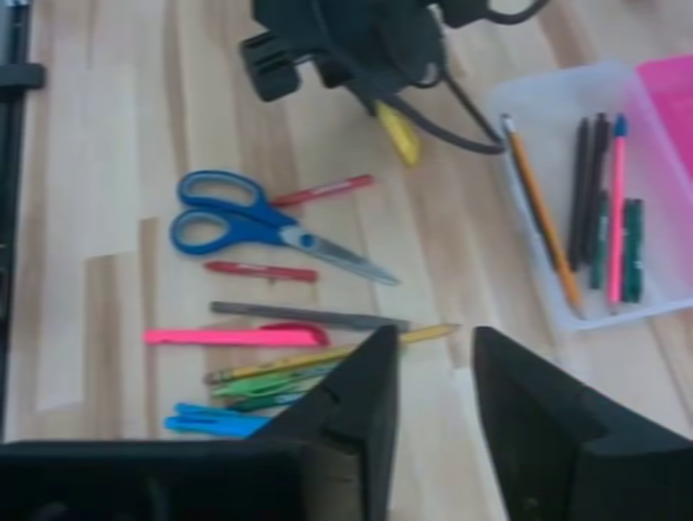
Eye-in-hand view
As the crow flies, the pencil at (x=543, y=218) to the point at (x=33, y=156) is 440 millimetres.
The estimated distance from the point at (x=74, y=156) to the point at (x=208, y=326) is 204 millimetres.
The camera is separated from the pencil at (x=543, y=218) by 367 millimetres.
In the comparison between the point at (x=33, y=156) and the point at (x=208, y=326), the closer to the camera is the point at (x=208, y=326).
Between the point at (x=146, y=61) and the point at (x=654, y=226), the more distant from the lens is the point at (x=146, y=61).
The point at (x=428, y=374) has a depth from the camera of 340 millimetres.
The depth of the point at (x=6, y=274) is 383 millimetres.
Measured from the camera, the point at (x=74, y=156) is 432 millimetres away.
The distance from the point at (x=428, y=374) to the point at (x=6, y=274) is 330 millimetres.
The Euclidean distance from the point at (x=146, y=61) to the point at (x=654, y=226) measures 482 millimetres.
